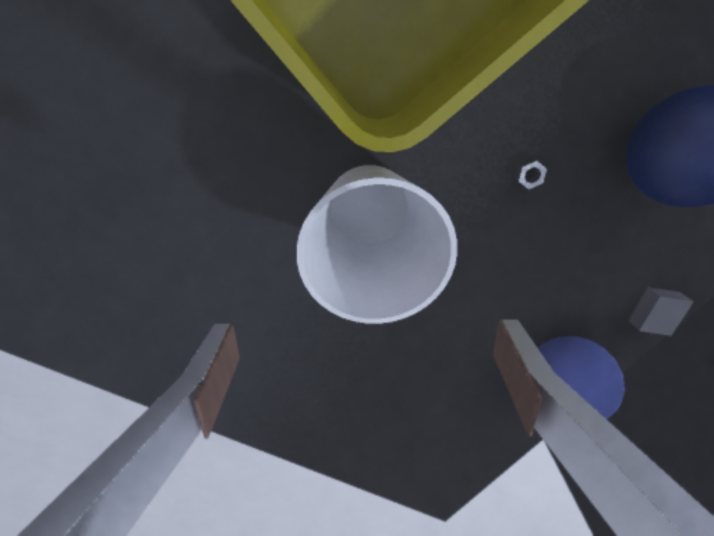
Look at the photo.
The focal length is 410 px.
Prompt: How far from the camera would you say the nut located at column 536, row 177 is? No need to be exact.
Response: 27 cm

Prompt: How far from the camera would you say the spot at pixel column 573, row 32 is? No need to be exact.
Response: 24 cm

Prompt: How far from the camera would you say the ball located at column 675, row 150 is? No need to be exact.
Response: 22 cm

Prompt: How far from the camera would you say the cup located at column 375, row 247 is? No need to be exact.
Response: 29 cm

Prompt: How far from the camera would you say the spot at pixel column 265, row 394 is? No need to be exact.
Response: 36 cm

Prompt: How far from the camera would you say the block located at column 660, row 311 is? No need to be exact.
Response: 31 cm

